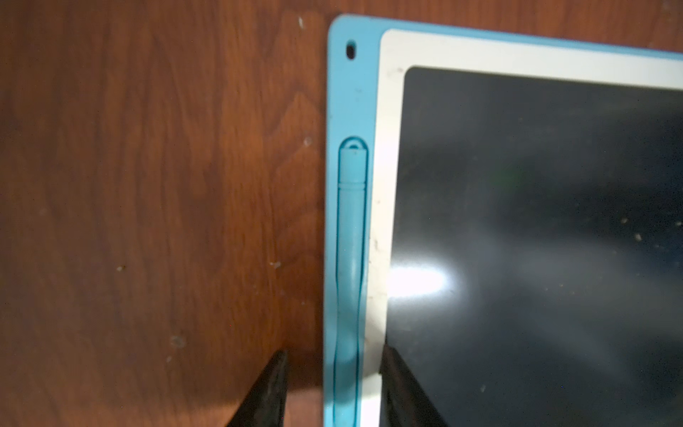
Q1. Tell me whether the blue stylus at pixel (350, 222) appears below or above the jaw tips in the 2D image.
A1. Above.

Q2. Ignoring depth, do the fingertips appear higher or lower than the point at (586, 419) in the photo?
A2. Higher.

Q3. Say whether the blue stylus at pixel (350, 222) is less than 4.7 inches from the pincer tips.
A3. Yes.

